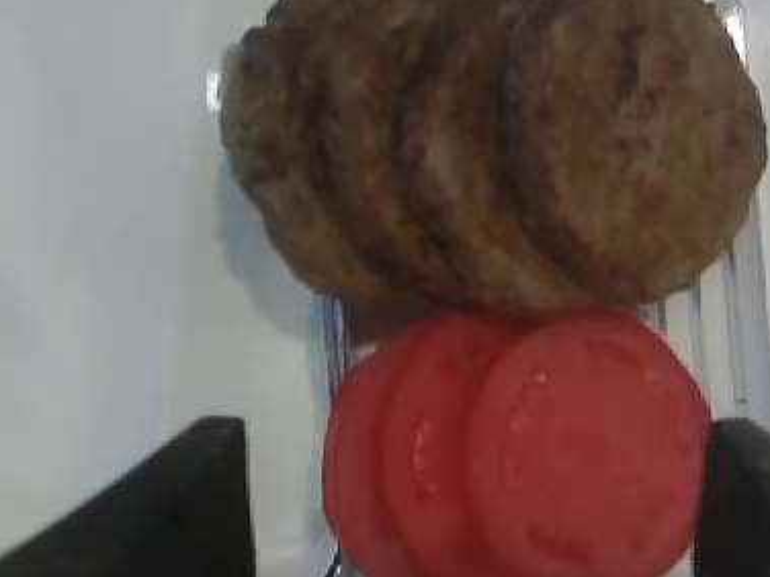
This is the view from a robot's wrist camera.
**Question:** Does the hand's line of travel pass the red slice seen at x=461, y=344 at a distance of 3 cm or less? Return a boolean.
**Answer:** false

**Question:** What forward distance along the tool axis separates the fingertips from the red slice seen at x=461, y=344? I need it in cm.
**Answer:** 14.0 cm

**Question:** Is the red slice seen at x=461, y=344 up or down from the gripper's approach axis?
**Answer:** down

